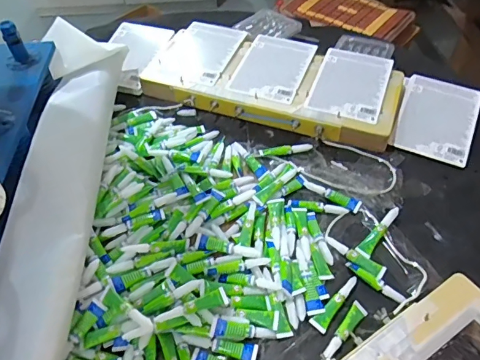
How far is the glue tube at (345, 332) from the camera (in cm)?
48.2
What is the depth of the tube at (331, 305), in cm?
50.7
